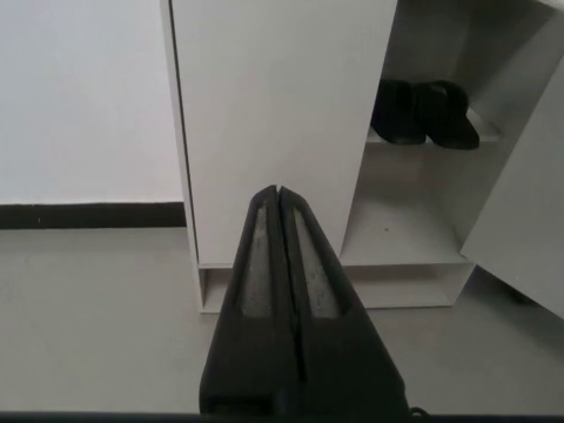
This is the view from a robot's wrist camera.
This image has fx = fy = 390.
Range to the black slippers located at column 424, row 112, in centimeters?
That's 64.0 cm.
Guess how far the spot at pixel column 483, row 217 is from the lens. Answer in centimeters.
That's 64.2 cm.
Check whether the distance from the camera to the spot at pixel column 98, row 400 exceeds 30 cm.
yes
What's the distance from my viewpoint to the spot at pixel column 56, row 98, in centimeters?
69.0 cm, roughly.
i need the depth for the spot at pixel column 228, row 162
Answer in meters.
About 0.506 m from the camera.
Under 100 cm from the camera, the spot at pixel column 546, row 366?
yes
